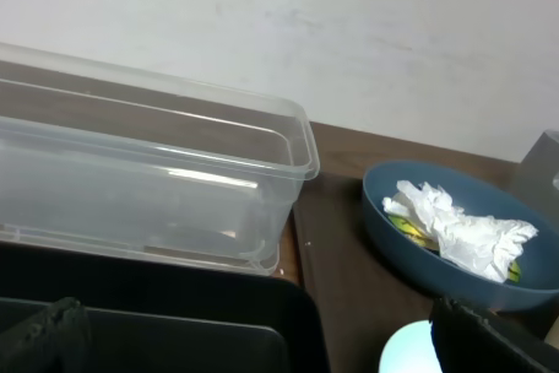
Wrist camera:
Depth-wise, along the approach, the black tray seen at [204, 333] lies in front of the fingers by 12 centimetres.
Relative to the jaws, the side-to-side position of the black tray seen at [204, 333] is 4 centimetres to the left.
Moving straight along its axis, the tool tip reaches the level of the bowl seen at [547, 261] after 23 centimetres.
I need to move sideways to line up with the bowl seen at [547, 261], and the move is 28 centimetres to the right.
In the gripper's camera frame, the direction toward the black tray seen at [204, 333] is down.
